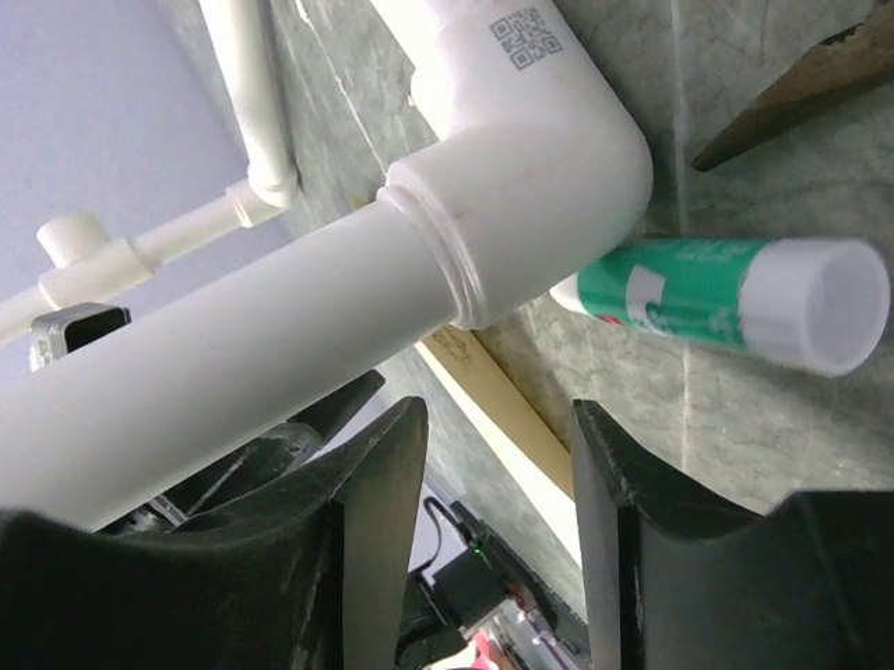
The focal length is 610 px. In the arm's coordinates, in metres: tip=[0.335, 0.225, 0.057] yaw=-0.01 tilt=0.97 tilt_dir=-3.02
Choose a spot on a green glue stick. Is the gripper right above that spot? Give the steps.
Green glue stick: pixel (773, 299)
Spot straight below the gripper: (634, 325)
Offset right in the image ≈ 0.036 m
Offset up in the image ≈ 0.064 m
Image right, in the arm's axes = (cos(yaw), sin(yaw)) = (cos(-0.01), sin(-0.01)) = (1.000, -0.010)
Image up, in the arm's axes = (-sin(yaw), cos(yaw)) = (0.010, 1.000)
Move = offset right * image right + offset up * image up = 0.036 * (1.000, -0.010) + 0.064 * (0.010, 1.000) = (0.037, 0.064) m
Target = tip + move = (0.335, 0.225) + (0.037, 0.064) = (0.372, 0.289) m
Length of the move = sqrt(0.037^2 + 0.064^2) = 0.074 m
Lined up (within 0.02 m)? 0.074 >= 0.02, so no
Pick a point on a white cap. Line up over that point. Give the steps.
White cap: pixel (815, 293)
Spot straight below the gripper: (634, 325)
Offset right in the image ≈ 0.040 m
Offset up in the image ≈ 0.067 m
Image right, in the arm's axes = (cos(yaw), sin(yaw)) = (cos(-0.01), sin(-0.01)) = (1.000, -0.010)
Image up, in the arm's axes = (-sin(yaw), cos(yaw)) = (0.010, 1.000)
Move = offset right * image right + offset up * image up = 0.040 * (1.000, -0.010) + 0.067 * (0.010, 1.000) = (0.041, 0.067) m
Target = tip + move = (0.335, 0.225) + (0.041, 0.067) = (0.376, 0.292) m
Length of the move = sqrt(0.041^2 + 0.067^2) = 0.079 m
Lined up already (within 0.02 m)? 0.079 >= 0.02, so no
